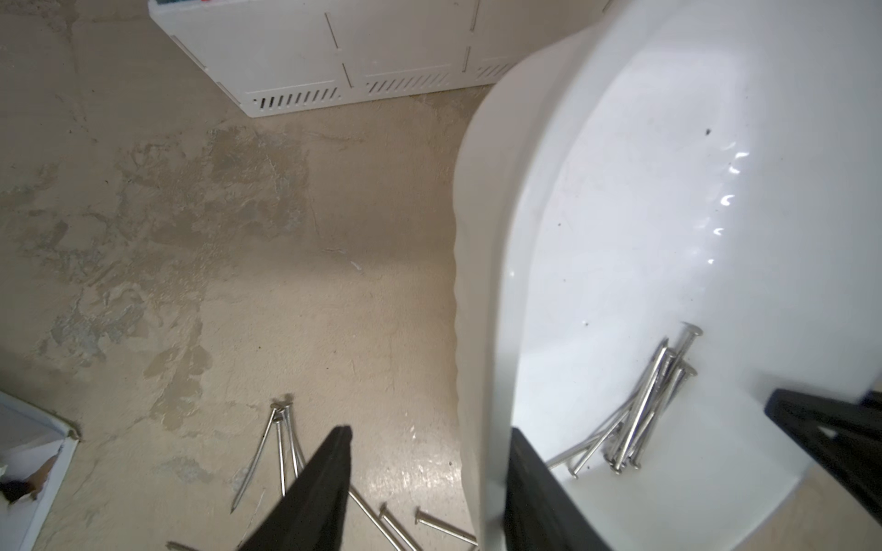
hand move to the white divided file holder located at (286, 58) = 87 mm left, 110 mm up, 157 mm forward.
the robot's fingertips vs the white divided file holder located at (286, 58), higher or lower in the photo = Lower.
